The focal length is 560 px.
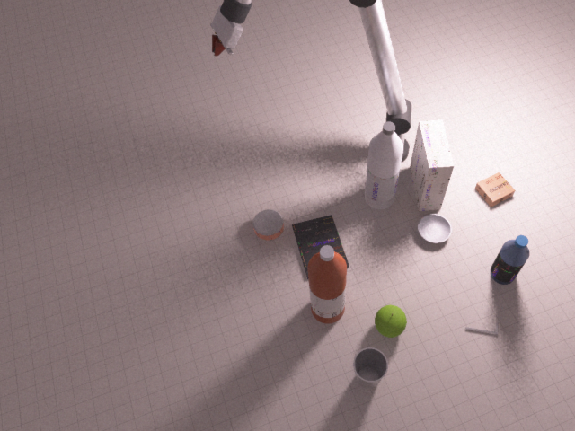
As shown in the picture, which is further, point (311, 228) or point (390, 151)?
point (311, 228)

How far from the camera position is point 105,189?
169.7 cm

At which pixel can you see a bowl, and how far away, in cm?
(435, 228), 154.5 cm

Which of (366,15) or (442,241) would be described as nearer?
(366,15)

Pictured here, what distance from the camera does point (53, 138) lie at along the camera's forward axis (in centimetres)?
181.3

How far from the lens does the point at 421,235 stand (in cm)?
151.5

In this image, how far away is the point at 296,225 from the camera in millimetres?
1575

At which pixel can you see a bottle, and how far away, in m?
(383,167), 1.425 m

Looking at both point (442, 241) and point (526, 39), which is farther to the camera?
point (526, 39)

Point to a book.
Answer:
[316,238]

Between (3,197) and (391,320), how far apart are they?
118.2 centimetres

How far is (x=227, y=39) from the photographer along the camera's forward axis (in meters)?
1.403

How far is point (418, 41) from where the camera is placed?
194.5 centimetres

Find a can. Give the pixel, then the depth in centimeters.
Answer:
(268,224), 155.3 centimeters

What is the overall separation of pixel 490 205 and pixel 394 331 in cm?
50.0

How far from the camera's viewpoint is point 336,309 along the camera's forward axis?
1.357 meters

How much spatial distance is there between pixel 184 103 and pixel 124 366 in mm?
866

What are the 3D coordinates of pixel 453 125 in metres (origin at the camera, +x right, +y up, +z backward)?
(0.523, 0.285, -1.739)

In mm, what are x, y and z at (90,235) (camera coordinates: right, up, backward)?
(-552, -57, -1615)

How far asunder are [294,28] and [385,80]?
72.3 cm

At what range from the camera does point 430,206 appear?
1566 mm
